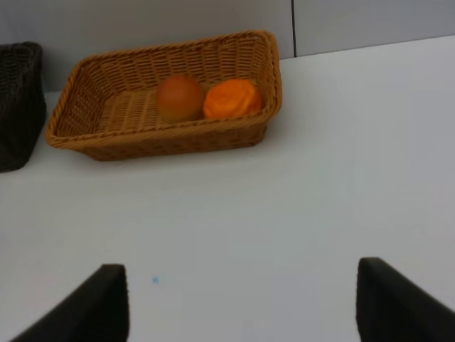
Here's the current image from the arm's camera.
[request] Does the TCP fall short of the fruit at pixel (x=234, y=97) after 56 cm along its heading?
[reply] No.
